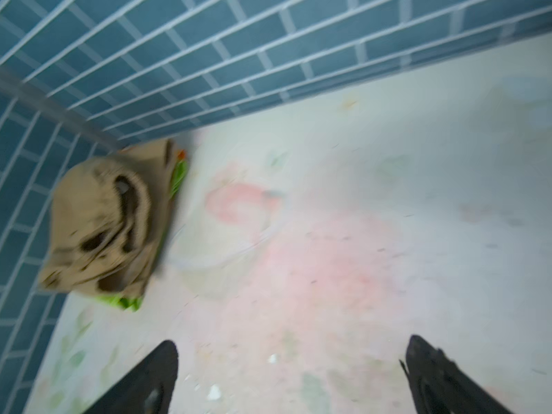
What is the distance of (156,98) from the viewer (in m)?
0.550

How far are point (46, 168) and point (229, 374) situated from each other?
0.648 m

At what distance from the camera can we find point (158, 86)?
1.689 feet

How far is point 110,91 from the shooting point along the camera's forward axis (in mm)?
559

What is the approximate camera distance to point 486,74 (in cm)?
29.9

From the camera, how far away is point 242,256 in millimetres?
376

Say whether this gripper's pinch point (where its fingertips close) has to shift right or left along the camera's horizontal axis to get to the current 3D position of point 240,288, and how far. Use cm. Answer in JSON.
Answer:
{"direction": "left", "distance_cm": 5.6}

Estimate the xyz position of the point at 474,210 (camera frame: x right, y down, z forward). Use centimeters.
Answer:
(22.4, 0.3, 25.2)

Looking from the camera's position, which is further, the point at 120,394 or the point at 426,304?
the point at 426,304

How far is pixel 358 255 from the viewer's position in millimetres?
292

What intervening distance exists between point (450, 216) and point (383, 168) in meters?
0.098

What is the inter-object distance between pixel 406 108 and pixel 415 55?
0.088 meters

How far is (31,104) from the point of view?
0.587 metres

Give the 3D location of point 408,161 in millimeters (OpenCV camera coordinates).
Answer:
(179, -56, 305)

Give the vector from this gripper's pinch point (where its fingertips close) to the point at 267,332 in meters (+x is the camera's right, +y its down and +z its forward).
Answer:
(-0.014, 0.106, 0.220)

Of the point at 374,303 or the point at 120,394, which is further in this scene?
the point at 374,303

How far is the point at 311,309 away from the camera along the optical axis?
0.296m

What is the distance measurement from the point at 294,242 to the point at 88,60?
0.531 m

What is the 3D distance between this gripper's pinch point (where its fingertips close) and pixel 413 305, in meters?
0.219

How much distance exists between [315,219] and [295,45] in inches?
10.51

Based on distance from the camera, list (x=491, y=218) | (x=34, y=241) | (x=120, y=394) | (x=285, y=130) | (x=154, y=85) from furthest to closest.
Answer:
(x=34, y=241), (x=154, y=85), (x=285, y=130), (x=491, y=218), (x=120, y=394)

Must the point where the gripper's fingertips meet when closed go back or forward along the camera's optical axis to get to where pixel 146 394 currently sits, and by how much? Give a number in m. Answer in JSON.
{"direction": "back", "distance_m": 0.018}

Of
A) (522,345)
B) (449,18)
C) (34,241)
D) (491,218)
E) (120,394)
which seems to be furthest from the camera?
(34,241)

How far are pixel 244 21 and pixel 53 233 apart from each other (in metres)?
0.511

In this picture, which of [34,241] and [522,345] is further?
[34,241]

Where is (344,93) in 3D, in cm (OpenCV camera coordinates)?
(11.9, -18.2, 40.0)

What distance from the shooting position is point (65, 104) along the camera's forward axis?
62.5 cm
